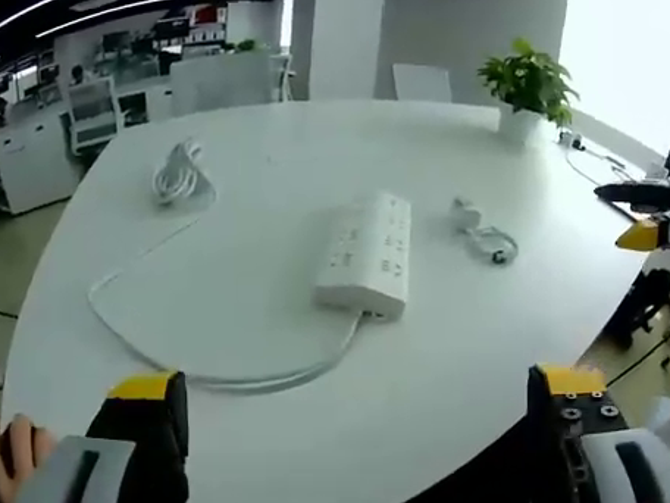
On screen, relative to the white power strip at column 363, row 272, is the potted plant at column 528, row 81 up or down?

up

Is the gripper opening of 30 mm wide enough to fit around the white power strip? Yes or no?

no

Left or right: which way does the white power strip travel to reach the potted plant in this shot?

right

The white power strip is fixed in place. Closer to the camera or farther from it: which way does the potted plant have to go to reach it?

closer

